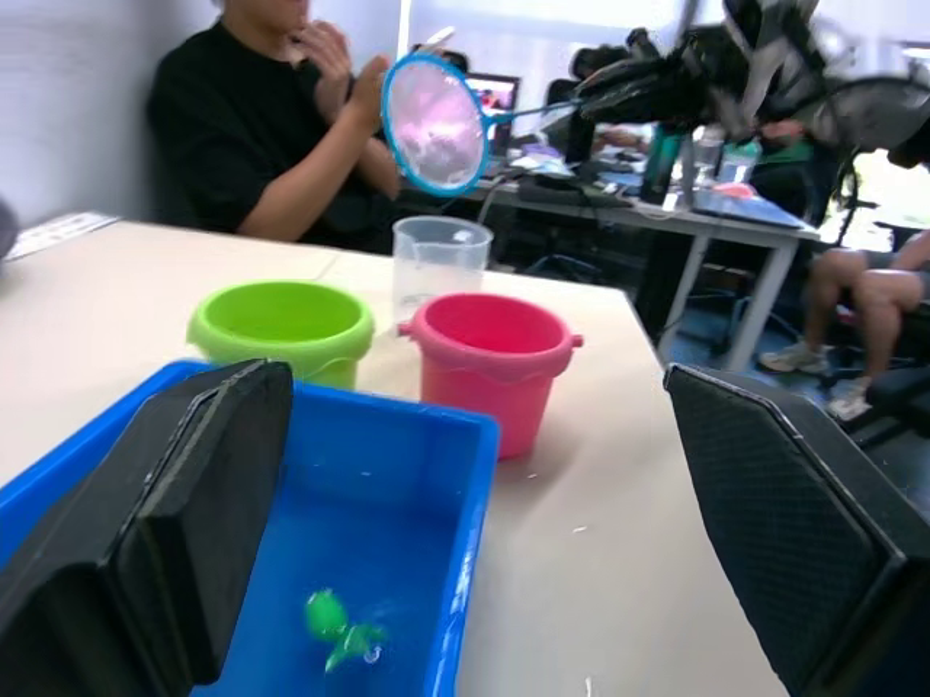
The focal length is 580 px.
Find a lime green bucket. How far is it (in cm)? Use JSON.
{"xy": [253, 323], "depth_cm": 43.6}
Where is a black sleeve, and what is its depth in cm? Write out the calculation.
Pixel: (221, 170)
Edge pixels: (161, 67), (246, 214)
Span in the image = sqrt((246 - 161)^2 + (214 - 67)^2) = 170 px
True span: about 25.6 cm
Distance from the camera = focal length * true span / span in the image = 580 * 25.6 / 170 = 87.3 cm
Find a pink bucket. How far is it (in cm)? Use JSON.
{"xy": [509, 378], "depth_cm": 37.5}
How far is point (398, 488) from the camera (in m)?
0.346
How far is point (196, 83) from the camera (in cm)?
87.8
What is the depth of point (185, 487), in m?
0.060
